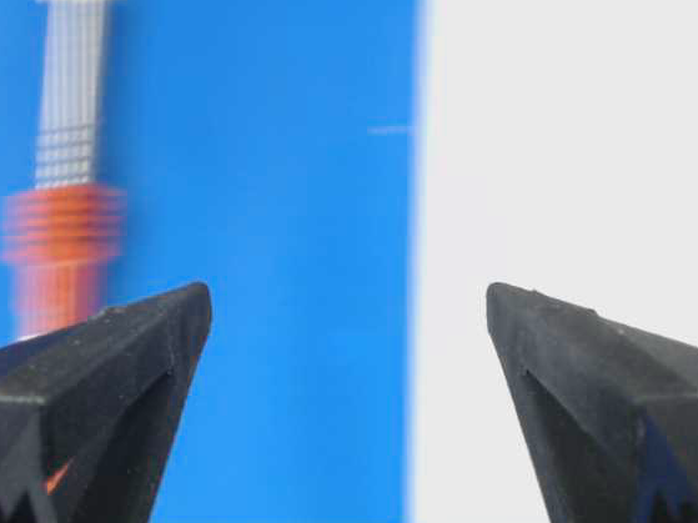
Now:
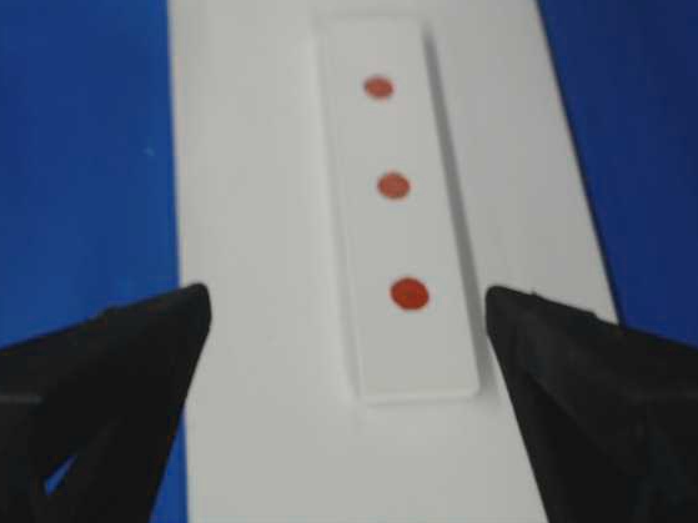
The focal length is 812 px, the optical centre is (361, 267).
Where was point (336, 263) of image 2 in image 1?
[638, 318]
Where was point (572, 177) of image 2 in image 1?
out of view
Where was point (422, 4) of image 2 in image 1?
out of view
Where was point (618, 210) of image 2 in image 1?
out of view
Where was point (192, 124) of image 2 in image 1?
[434, 80]
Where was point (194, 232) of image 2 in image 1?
[441, 263]
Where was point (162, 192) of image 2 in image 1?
[395, 197]
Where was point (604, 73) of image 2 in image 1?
out of view
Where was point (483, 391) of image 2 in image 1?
out of view
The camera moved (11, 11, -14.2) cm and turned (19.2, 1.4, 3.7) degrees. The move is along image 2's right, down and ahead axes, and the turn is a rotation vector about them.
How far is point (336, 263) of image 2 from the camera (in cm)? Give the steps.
Same point in image 1: (638, 318)
Lens distortion: small
Without the rotation = (638, 318) rotated by (-19.2, -1.4, -3.7) degrees = (649, 587)
Disparity in y = 587 - 263 = 324 px
Pixels from centre = 587 - 267 = 320 px
Depth = (focal length × move down - pixels from centre × move ahead) / disparity = (812 × 11 - 320 × (-14.2)) / 324 = (8932 - (-4544)) / 324 = 13476 / 324 = 41.6 cm
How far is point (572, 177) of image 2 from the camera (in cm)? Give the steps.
Same point in image 1: out of view, so can't triangulate
Depth ≈ 45.8 cm
